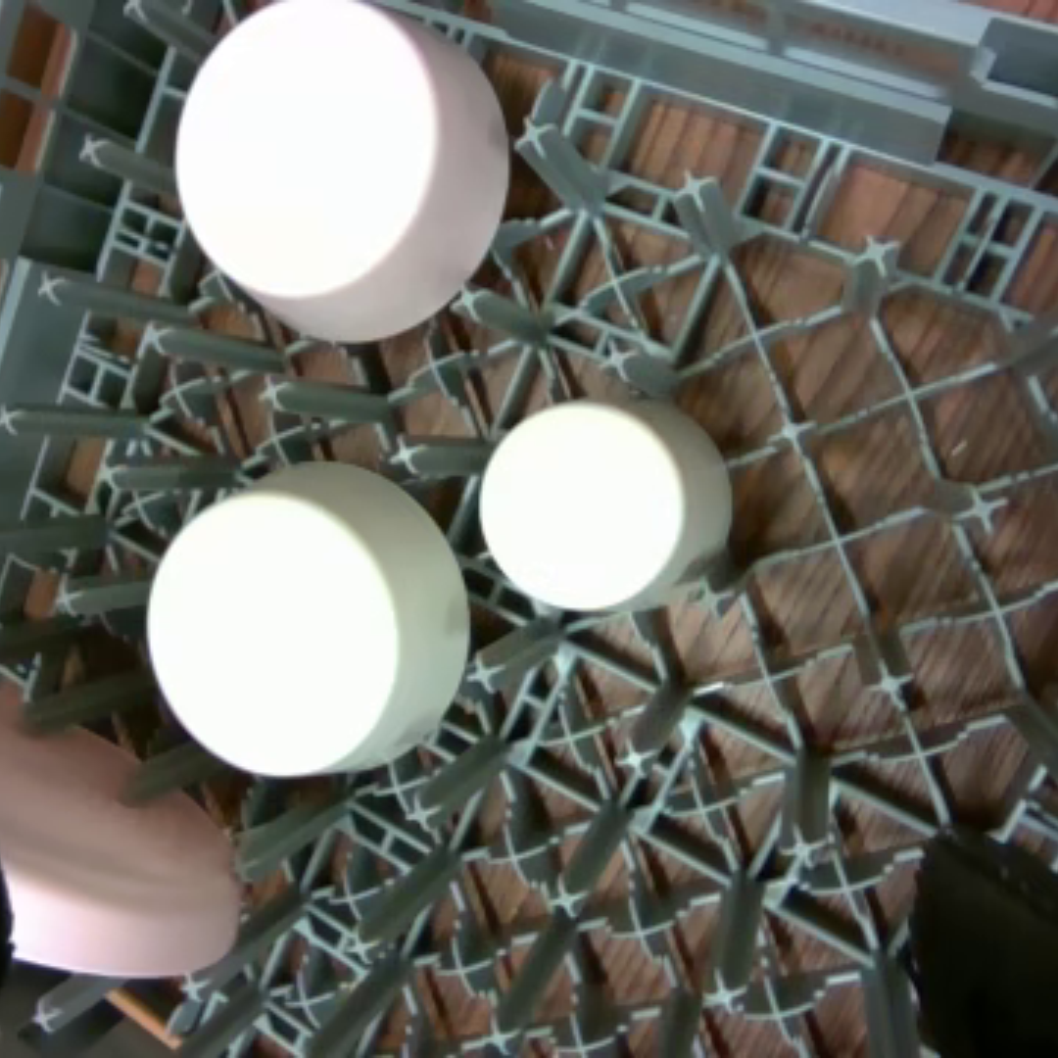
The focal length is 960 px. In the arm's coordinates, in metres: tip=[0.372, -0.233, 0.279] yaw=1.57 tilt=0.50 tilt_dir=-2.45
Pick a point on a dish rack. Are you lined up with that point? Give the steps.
Dish rack: at (971, 245)
Spot straight below the gripper: (702, 587)
Offset right in the picture ≈ 0.087 m
Offset up in the picture ≈ 0.119 m
Picture right, in the arm's axes = (cos(yaw), sin(yaw)) = (cos(1.57), sin(1.57)) = (0.001, 1.000)
Picture up, in the arm's axes = (-sin(yaw), cos(yaw)) = (-1.000, 0.001)
Move = offset right · picture right + offset up · picture up = 0.087 · (0.001, 1.000) + 0.119 · (-1.000, 0.001) = (-0.119, 0.087) m
New position = tip + move = (0.372, -0.233) + (-0.119, 0.087) = (0.253, -0.146) m
Length of the move = √((-0.119)² + 0.087²) = 0.147 m
Lined up (within 0.02 m)? 0.147 ≥ 0.02, so no
